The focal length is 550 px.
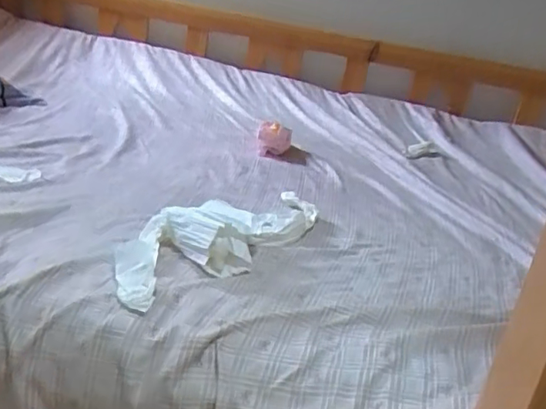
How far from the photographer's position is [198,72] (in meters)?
2.03

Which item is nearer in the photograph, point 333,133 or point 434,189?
point 434,189

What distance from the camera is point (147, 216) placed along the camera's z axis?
89.9 centimetres

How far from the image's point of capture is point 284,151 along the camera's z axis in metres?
1.35

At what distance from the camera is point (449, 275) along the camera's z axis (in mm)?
874

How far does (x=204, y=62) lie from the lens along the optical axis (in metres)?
2.01

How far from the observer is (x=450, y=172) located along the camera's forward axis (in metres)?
1.38

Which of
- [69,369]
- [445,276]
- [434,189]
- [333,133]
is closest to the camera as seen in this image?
[69,369]

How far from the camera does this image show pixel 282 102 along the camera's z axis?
170.7 centimetres

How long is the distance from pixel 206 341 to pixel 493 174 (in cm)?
99.9

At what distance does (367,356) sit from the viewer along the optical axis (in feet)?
2.04

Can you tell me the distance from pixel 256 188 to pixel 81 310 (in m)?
0.57

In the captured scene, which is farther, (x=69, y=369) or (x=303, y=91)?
(x=303, y=91)

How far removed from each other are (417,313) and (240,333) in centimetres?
24.0

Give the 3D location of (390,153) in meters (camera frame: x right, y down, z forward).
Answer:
(0.305, -0.132, 1.428)

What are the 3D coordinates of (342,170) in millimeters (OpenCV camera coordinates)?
(168, -82, 1335)

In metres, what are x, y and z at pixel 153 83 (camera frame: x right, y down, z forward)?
(-0.390, -0.395, 1.792)

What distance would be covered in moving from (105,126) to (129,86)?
0.971 ft

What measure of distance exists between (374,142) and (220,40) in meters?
0.71

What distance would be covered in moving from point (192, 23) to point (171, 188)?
0.95 m

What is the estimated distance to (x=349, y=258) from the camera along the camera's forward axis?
88.3 centimetres

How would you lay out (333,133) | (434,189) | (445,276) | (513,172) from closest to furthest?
(445,276), (434,189), (513,172), (333,133)

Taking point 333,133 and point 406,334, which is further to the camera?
point 333,133
